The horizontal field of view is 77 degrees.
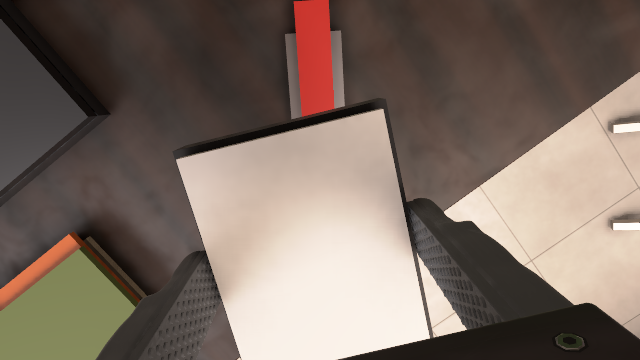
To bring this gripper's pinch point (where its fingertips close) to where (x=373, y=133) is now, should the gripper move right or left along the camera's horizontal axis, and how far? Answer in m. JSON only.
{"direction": "right", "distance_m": 0.025}

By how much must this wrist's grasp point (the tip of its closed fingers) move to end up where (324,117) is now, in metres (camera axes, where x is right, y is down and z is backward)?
(0.005, -0.057, 0.019)

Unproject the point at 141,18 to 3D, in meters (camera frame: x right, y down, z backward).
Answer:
(-0.128, -0.116, -0.289)

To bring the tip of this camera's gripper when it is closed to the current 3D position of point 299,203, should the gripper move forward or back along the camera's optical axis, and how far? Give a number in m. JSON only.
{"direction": "back", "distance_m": 0.019}

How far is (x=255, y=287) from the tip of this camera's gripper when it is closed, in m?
0.030

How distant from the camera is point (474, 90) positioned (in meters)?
0.306

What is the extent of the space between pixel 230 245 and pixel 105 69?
207mm

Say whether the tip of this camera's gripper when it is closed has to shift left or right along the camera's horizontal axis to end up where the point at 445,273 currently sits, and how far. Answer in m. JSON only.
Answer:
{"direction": "right", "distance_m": 0.045}

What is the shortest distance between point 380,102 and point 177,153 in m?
0.086

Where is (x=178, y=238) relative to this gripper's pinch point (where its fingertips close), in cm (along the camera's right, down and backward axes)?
(-11.1, 1.6, -14.2)

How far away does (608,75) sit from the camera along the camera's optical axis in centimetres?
30.6

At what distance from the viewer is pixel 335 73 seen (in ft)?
0.961

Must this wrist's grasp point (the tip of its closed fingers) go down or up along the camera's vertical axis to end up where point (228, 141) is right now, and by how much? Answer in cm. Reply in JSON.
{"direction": "up", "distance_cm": 4.7}

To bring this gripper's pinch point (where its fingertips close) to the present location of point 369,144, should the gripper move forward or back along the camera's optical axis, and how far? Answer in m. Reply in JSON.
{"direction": "back", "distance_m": 0.023}

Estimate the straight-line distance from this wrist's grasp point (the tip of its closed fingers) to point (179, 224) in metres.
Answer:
0.177

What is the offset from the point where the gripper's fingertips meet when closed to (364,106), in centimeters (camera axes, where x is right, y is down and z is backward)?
(2.2, -6.1, 2.0)

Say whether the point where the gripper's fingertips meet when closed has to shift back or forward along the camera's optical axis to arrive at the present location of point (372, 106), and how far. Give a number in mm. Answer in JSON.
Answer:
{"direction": "back", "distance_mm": 20}

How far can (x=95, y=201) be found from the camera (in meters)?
0.317

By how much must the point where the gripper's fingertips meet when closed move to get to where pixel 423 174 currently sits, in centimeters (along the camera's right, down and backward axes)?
(8.6, -3.6, -13.6)

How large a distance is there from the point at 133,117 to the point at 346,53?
16.7cm
